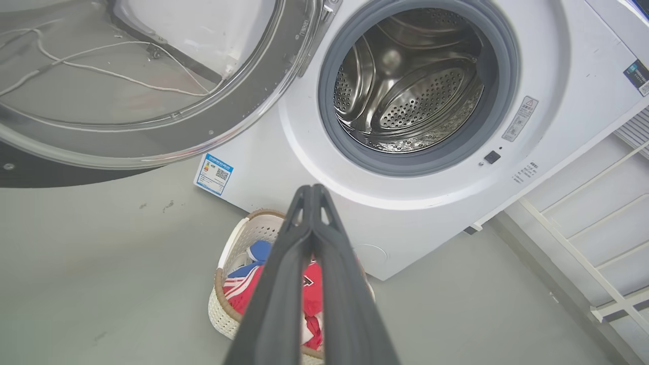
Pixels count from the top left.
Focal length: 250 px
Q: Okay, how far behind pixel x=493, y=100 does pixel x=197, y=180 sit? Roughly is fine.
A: ~20 centimetres
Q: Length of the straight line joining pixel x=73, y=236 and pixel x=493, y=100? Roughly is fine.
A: ~82 centimetres
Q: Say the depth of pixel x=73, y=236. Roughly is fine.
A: ~45 centimetres
